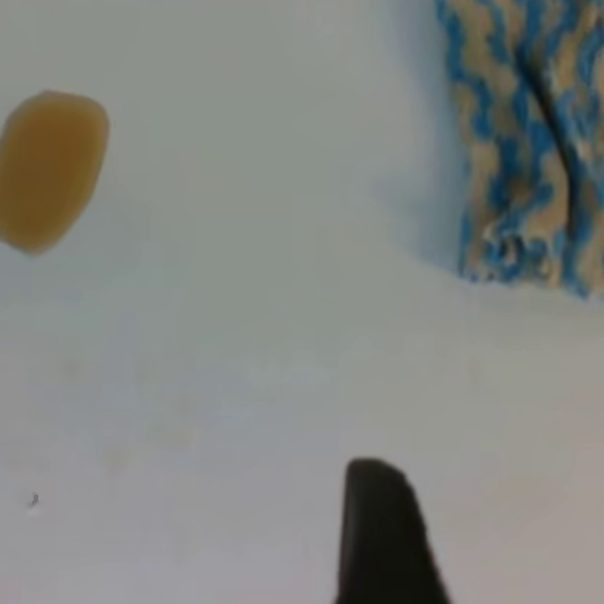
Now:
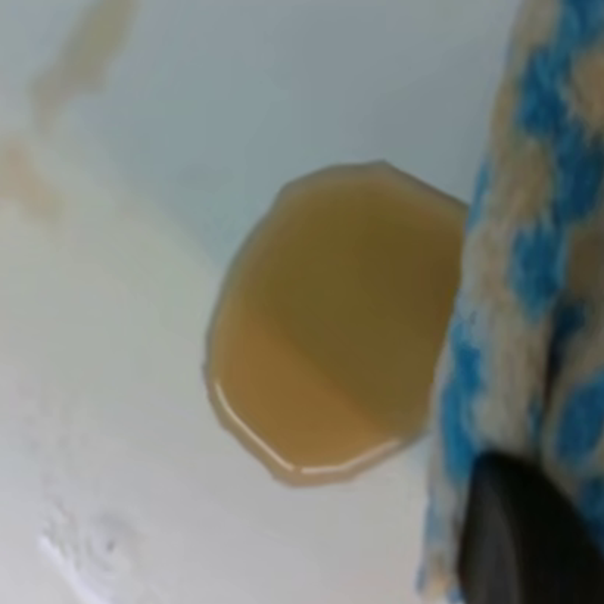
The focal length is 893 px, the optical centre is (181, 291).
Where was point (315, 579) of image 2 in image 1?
[55, 308]
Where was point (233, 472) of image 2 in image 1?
[5, 269]
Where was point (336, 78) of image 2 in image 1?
[11, 66]
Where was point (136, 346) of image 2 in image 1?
out of view
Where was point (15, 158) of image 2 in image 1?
out of view
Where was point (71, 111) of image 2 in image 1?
out of view
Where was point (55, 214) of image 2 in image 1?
out of view
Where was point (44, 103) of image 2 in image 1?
out of view
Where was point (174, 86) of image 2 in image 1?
out of view
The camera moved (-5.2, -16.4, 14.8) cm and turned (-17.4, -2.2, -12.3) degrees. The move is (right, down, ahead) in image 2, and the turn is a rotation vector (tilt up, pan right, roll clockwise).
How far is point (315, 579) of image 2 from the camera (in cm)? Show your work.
Same point in image 1: (55, 308)
Lens distortion: small
With the camera's turn undone = (55, 308) rotated by (17.4, 2.2, 12.3) degrees = (114, 7)
Parallax in y = 7 − 579 = -572 px
Pixels from centre = 7 − 291 = -284 px
Depth = (focal length × move down − pixels from centre × move ahead) ÷ parallax = (893 × (-16.4) − (-284) × 14.8) ÷ (-572) = (-14645.2 − (-4203.2)) ÷ (-572) = -10442 ÷ (-572) = 18.3 cm
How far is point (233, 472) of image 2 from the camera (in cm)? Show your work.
Same point in image 1: (5, 269)
Lens distortion: small
With the camera's turn undone = (5, 269) rotated by (17.4, 2.2, 12.3) degrees = (70, -46)
Parallax in y = -46 − 472 = -518 px
Pixels from centre = -46 − 291 = -337 px
Depth = (focal length × move down − pixels from centre × move ahead) ÷ parallax = (893 × (-16.4) − (-337) × 14.8) ÷ (-518) = (-14645.2 − (-4987.6)) ÷ (-518) = -9657.6 ÷ (-518) = 18.6 cm
